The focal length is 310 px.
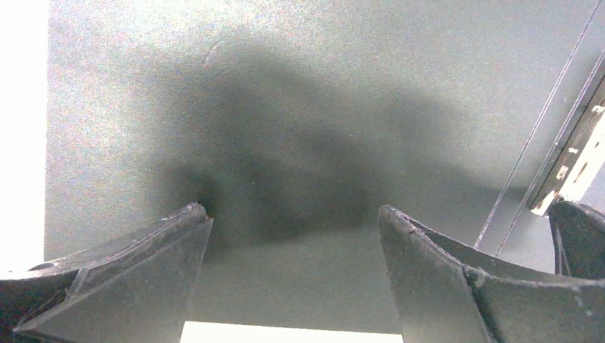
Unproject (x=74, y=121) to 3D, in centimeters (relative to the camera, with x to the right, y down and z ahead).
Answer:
(-9.5, -2.2, 12.8)

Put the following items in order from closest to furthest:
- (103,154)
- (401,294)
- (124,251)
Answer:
(124,251)
(401,294)
(103,154)

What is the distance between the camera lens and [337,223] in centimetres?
16.9

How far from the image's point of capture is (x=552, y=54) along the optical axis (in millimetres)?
159

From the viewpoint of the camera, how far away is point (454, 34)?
14.6 cm

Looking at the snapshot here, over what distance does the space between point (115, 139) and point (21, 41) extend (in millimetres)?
46

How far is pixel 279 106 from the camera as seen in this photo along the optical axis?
14.2cm

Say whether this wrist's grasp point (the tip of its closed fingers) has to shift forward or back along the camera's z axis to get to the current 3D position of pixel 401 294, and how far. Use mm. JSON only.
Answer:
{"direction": "back", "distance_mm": 36}

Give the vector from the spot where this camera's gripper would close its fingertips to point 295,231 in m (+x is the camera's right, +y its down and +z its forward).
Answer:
(0.002, 0.013, 0.017)

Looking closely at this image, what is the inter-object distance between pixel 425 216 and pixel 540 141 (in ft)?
0.258

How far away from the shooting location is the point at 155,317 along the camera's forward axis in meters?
0.099

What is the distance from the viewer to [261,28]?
0.424 feet

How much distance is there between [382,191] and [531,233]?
0.116 metres

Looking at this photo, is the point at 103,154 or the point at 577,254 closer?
the point at 103,154

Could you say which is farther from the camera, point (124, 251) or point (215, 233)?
point (215, 233)

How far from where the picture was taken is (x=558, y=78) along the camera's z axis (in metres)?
0.164

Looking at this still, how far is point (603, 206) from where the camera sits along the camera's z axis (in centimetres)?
20.0

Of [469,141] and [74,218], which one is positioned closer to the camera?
[74,218]

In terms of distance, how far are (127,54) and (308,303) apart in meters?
0.158

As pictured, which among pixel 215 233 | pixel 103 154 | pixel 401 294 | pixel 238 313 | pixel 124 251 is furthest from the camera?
pixel 238 313

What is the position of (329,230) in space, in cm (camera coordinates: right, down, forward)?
(1.6, 3.0, 17.0)

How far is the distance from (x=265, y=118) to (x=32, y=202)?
0.360 feet

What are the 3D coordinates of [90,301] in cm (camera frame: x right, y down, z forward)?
(-4.8, 2.9, 6.9)

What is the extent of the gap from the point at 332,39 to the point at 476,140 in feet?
0.319

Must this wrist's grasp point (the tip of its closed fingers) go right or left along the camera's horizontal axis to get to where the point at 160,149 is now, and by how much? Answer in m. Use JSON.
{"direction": "left", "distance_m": 0.058}

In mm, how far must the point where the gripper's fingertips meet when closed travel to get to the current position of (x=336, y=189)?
28

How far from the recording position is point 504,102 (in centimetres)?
16.3
